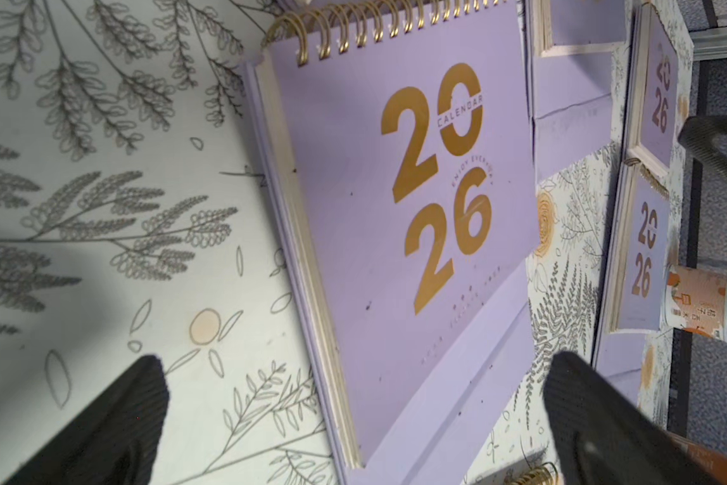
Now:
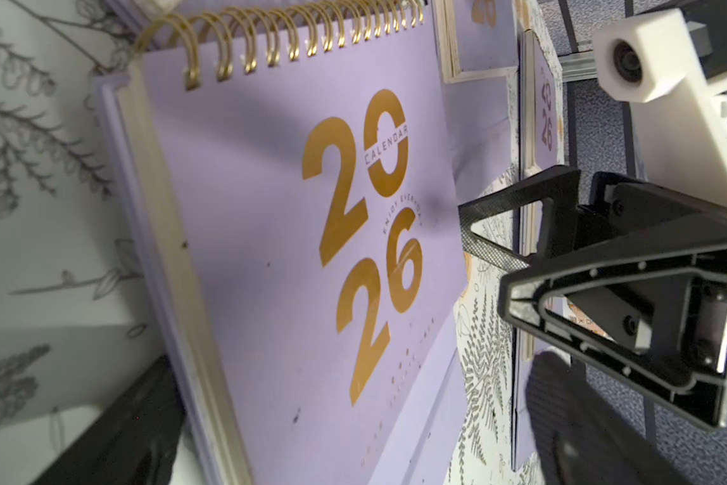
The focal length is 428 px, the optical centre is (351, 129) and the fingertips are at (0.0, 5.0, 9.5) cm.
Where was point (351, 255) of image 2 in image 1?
[420, 199]
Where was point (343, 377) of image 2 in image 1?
[408, 290]
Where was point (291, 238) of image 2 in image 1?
[369, 177]
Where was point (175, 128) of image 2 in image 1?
[289, 93]
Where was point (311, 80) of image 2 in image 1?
[391, 57]
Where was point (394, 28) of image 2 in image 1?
[474, 8]
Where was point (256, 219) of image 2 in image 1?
[343, 160]
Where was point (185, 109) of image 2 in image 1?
[296, 80]
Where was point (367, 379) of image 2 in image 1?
[430, 298]
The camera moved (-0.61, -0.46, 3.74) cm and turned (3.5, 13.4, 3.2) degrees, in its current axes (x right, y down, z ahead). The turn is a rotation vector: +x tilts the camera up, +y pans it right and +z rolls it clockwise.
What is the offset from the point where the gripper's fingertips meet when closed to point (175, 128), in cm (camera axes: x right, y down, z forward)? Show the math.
Same point in image 1: (289, 93)
Lens distortion: small
Without the rotation = (289, 93) rotated by (-3.5, -13.4, -3.2) degrees = (180, 125)
Parallax in x = 180 - 175 = 5 px, too small to triangulate
Depth ~ 8.0 cm
Right of the camera = (x - centre x) * depth / focal length = (175 - 351) * 8.0 / 428 = -3.3 cm
Down from the camera = (y - centre y) * depth / focal length = (128 - 129) * 8.0 / 428 = 0.0 cm
From the fingertips = (right, down, depth) - fingertips = (-3.3, 0.0, 8.0) - (0.0, 5.0, 9.5) = (-3.3, -5.0, -1.5) cm
Would the fingertips close on that exact spot? no
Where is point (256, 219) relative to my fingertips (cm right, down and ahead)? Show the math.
Same point in image 1: (343, 160)
Lens distortion: small, but non-square pixels can throw off triangulation
Depth ~ 9.7 cm
Right of the camera = (x - centre x) * depth / focal length = (256 - 351) * 9.7 / 428 = -2.2 cm
Down from the camera = (y - centre y) * depth / focal length = (219 - 129) * 9.7 / 428 = 2.0 cm
From the fingertips = (right, down, depth) - fingertips = (-2.2, 2.0, 9.7) - (0.0, 5.0, 9.5) = (-2.2, -3.0, 0.2) cm
Would the fingertips close on that exact spot? no
